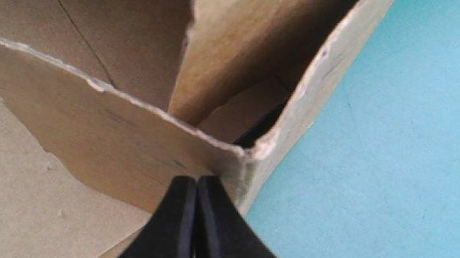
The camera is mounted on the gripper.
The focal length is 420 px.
- Which direction and how far sideways to align the fingertips with the box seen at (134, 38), in millimeters?
= left 41
- How far back from the lens is the box, in millimeters? Digits only.
= 289
